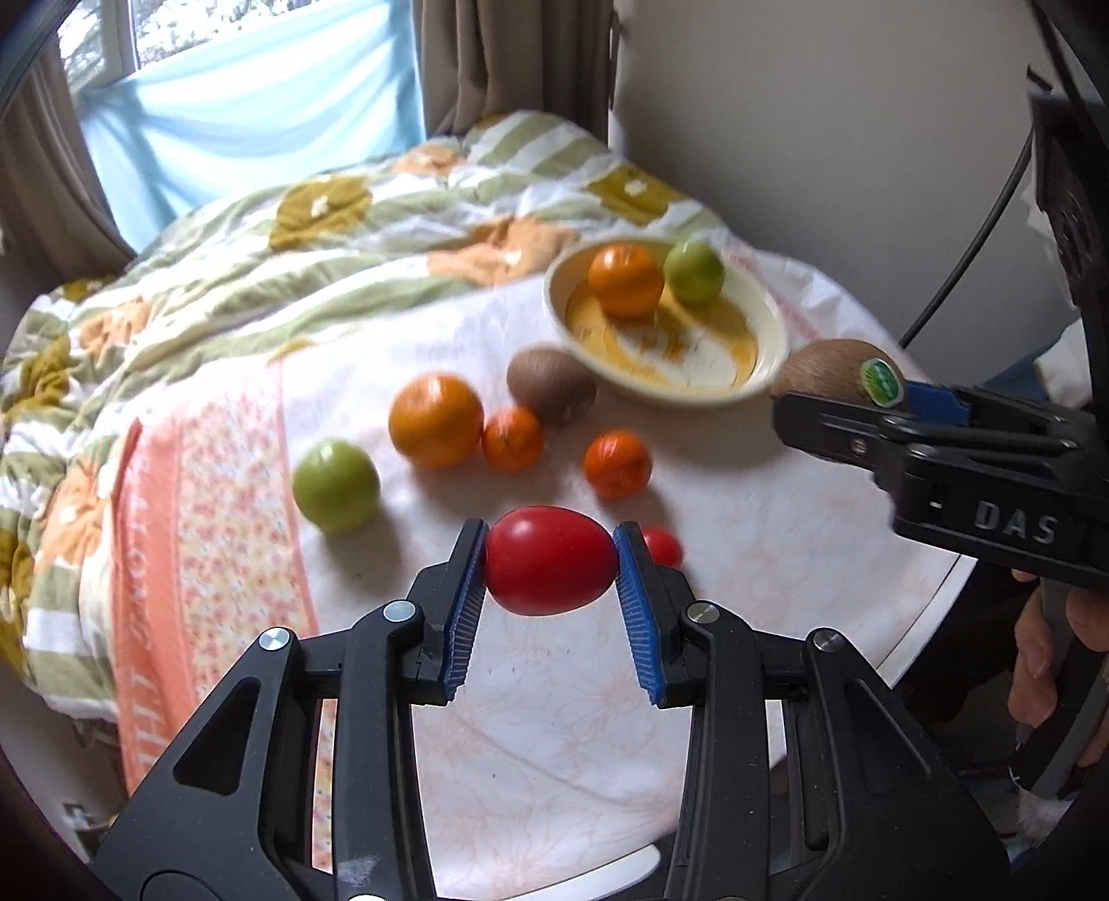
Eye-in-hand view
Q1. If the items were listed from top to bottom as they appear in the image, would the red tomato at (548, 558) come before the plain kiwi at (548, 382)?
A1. No.

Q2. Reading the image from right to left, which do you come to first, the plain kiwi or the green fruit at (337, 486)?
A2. The plain kiwi.

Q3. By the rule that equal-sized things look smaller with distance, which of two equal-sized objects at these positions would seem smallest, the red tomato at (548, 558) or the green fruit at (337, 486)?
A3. The green fruit.

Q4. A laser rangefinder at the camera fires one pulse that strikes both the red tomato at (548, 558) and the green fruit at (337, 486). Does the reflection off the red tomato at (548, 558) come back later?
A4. No.

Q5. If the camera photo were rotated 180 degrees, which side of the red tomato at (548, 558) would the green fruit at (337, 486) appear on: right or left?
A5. Right.

